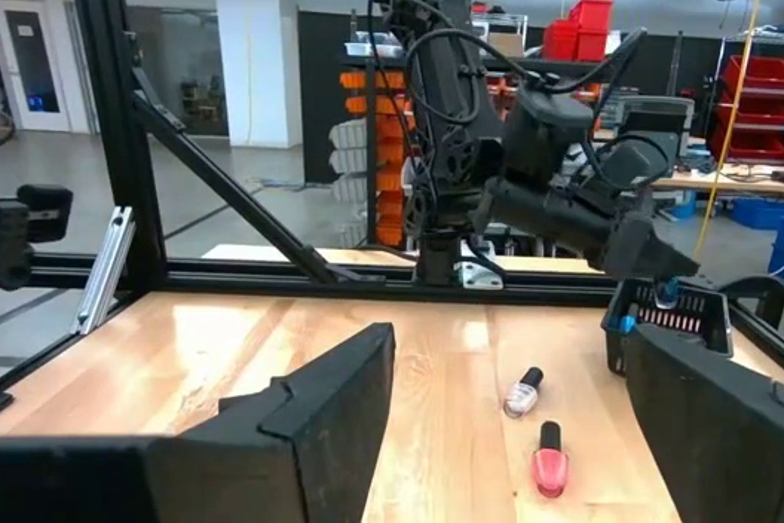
distance left right from fingers to the dark cap seen at (532, 379)?
(A) 2.1 inches left (B) 2.1 inches right
(B)
how far ahead of the gripper tips is the dark cap seen at (532, 379) along its axis
(A) 18.9 inches (B) 10.6 inches
(B)
